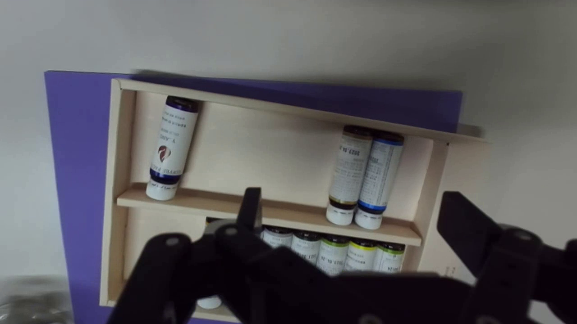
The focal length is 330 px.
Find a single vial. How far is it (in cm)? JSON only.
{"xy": [175, 139], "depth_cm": 24.2}
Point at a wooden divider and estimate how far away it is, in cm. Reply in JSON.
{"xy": [297, 216], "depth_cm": 26.9}
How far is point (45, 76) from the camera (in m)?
0.250
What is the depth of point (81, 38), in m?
0.246
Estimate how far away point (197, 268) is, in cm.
11.1
